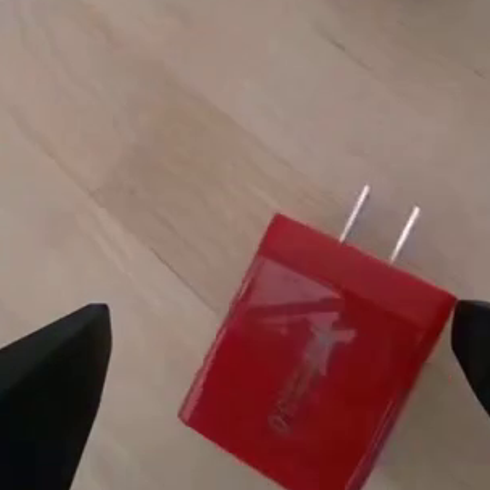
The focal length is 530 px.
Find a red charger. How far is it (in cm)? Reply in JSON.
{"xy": [332, 326], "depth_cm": 11.7}
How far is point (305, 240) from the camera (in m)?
0.122
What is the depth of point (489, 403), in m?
0.096
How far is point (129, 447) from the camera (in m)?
0.155
